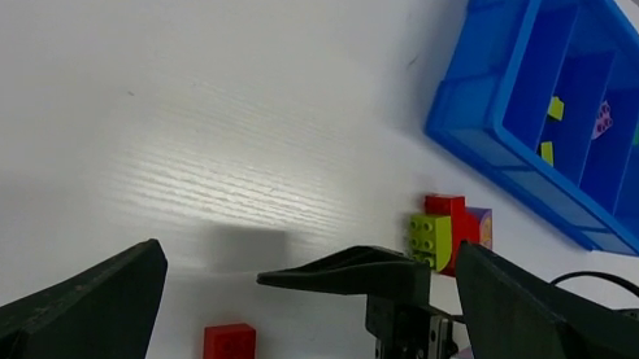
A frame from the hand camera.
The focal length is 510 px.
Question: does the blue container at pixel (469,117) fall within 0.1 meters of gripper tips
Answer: no

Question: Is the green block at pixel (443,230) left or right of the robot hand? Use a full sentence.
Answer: To grasp the green block at pixel (443,230), the jaws have to slide right.

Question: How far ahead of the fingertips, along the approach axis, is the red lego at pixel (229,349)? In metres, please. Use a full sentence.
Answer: Along the gripper's pointing direction, the red lego at pixel (229,349) lies ahead of the fingertips by 0.058 meters.

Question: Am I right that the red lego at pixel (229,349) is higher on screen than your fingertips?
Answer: No.

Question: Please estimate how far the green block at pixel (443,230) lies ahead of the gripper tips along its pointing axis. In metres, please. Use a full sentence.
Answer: Depth-wise, along the approach, the green block at pixel (443,230) lies in front of the fingers by 0.177 meters.

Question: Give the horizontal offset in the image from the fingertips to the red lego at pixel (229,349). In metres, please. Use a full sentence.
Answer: With respect to the gripper tips, the lateral displacement of the red lego at pixel (229,349) is 0.062 meters left.

